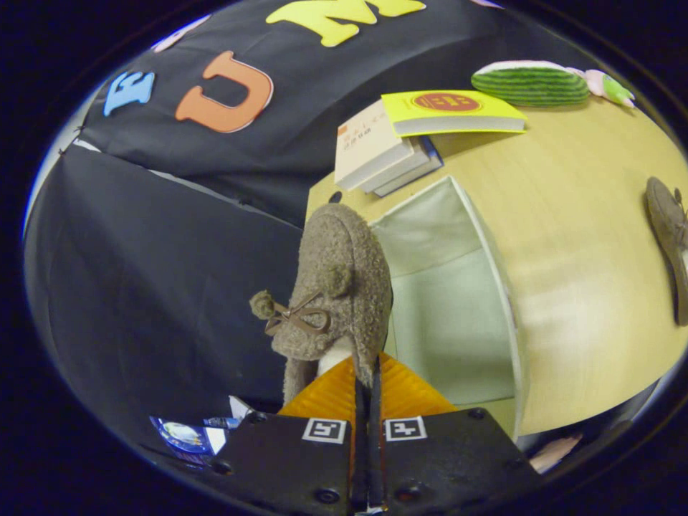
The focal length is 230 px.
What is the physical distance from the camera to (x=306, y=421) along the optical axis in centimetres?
6.5

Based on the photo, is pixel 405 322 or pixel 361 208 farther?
pixel 361 208

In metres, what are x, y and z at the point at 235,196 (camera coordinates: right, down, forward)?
(-0.483, -0.314, 0.930)

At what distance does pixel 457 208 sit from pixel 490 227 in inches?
5.73

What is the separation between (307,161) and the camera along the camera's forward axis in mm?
783

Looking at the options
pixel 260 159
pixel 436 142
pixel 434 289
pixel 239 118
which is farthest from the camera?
pixel 260 159

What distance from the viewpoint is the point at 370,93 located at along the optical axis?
1.703ft

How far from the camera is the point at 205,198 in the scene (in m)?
0.832

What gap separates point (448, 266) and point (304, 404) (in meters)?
0.317

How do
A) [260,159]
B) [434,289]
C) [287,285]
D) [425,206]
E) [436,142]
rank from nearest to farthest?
[425,206]
[434,289]
[436,142]
[260,159]
[287,285]

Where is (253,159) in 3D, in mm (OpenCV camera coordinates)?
(-344, -419, 759)

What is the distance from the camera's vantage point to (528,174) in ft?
0.917

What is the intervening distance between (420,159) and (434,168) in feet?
0.173

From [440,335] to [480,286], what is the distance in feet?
0.331

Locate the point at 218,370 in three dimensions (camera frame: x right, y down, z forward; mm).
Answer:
(-556, 543, 799)

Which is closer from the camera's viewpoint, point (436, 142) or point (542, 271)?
point (542, 271)

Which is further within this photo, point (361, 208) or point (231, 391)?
point (231, 391)

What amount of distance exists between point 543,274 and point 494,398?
20.5cm

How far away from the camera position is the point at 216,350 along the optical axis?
815mm

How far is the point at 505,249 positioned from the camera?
28.5cm

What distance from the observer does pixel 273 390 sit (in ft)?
2.902

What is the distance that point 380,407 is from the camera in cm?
8.0

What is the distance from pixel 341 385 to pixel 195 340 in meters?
0.960
